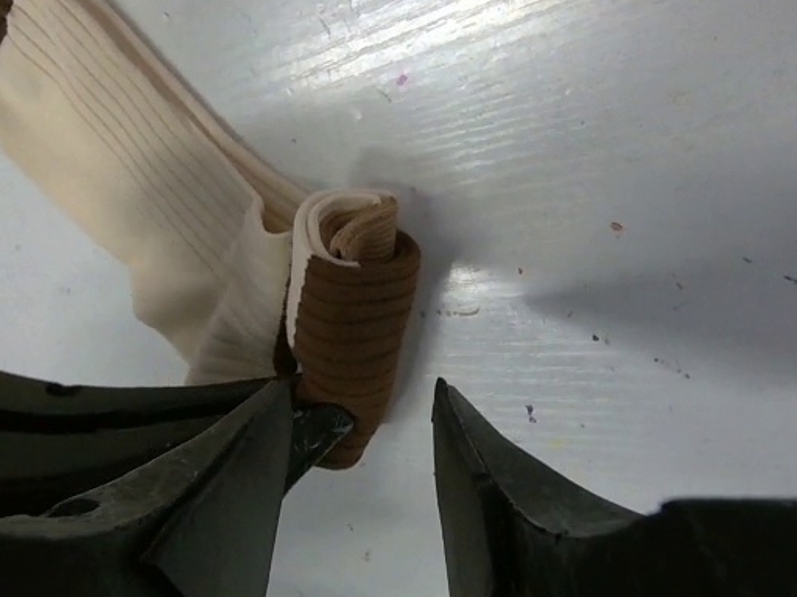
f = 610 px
Question: State the distance between the gripper fingertips and the sock at [31, 52]. No need to be exact. Answer in a sentence.
Answer: The straight-line distance between the gripper tips and the sock at [31, 52] is 175 mm.

